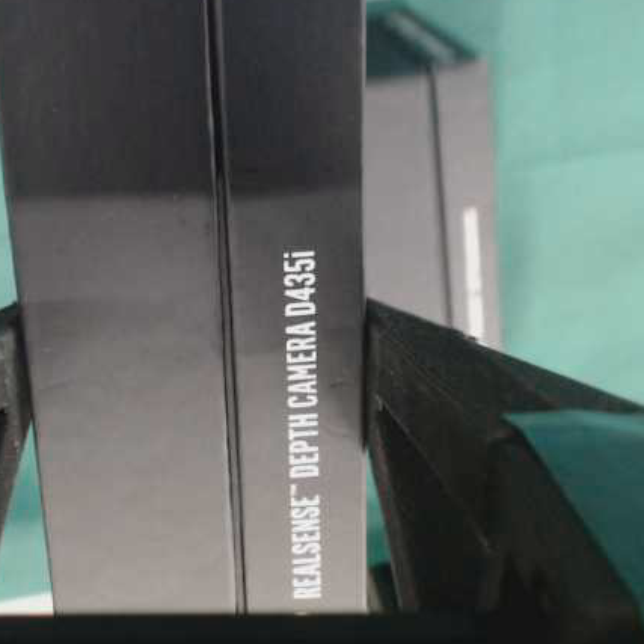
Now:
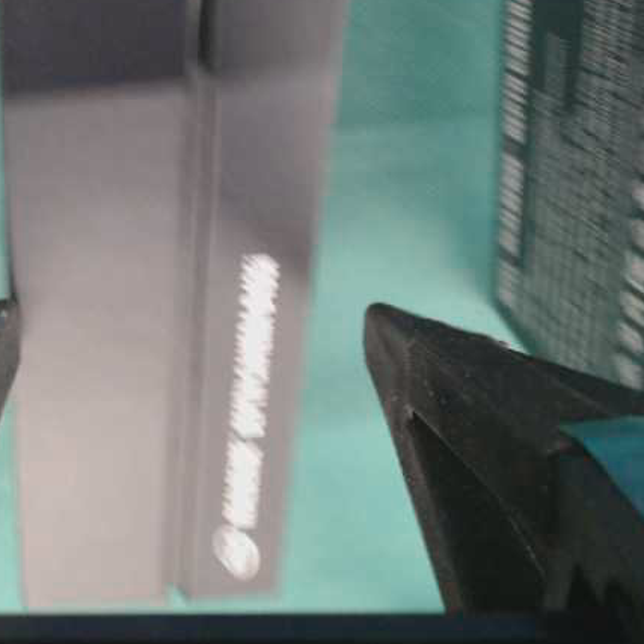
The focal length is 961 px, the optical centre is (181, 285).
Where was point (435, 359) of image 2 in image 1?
on the gripper
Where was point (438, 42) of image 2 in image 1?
hidden
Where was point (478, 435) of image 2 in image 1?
on the gripper
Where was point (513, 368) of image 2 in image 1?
on the gripper
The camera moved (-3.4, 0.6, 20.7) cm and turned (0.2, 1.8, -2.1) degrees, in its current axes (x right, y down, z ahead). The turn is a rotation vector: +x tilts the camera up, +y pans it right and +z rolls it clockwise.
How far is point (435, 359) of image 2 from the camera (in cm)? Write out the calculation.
In image 1: it moves with the camera, so can't triangulate
Depth ≈ 12.8 cm
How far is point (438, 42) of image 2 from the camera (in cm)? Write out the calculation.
In image 1: hidden, so can't triangulate
Depth ≈ 24.7 cm
